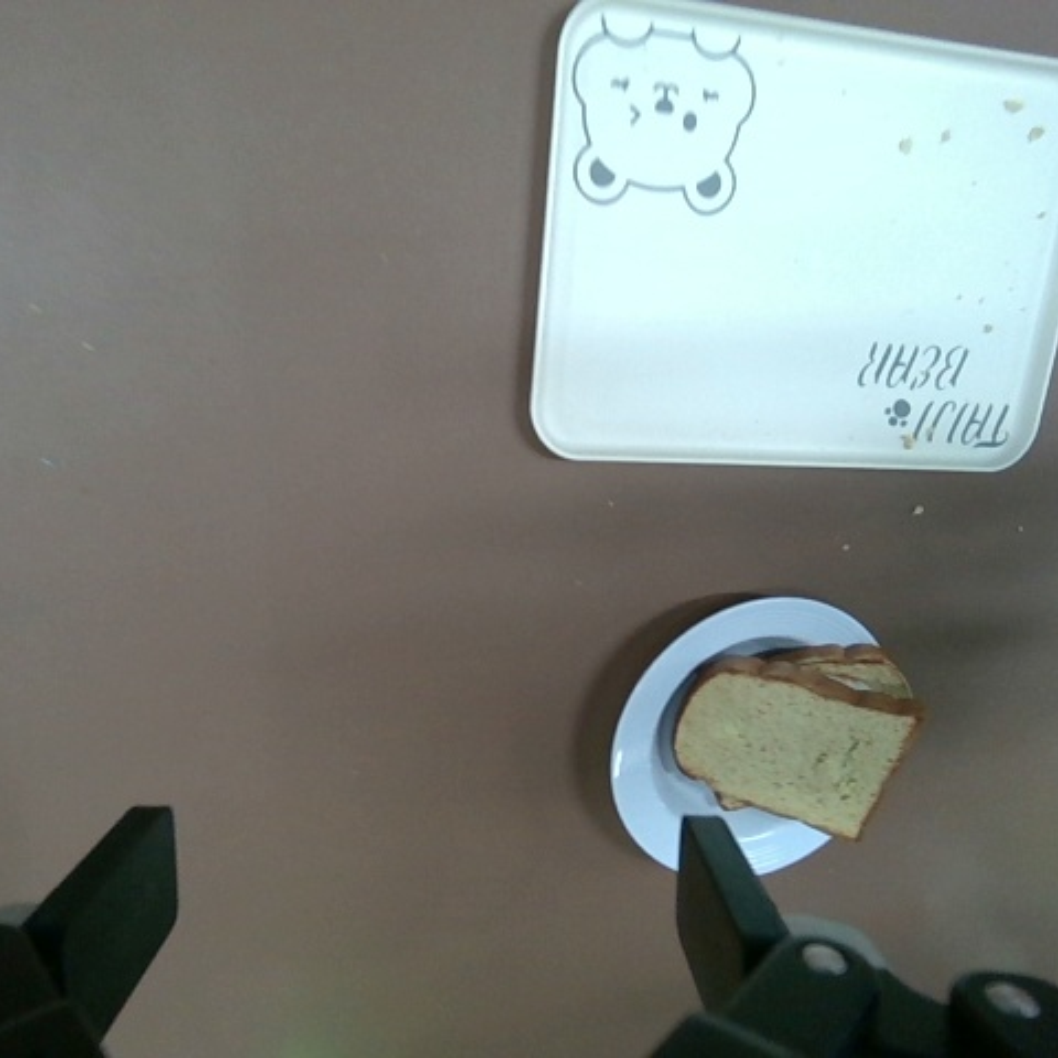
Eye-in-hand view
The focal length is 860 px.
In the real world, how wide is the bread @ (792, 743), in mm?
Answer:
Around 139mm
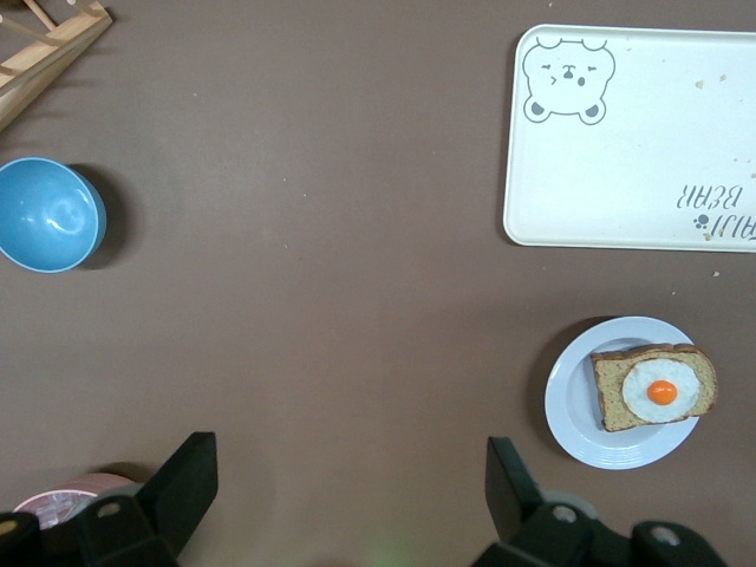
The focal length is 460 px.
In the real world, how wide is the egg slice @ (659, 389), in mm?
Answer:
Around 95mm
